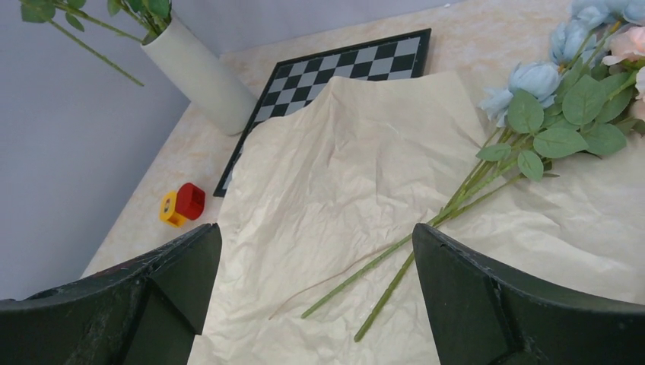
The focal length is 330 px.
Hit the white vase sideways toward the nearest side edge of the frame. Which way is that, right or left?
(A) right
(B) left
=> B
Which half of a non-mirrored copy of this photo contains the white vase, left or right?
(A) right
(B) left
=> B
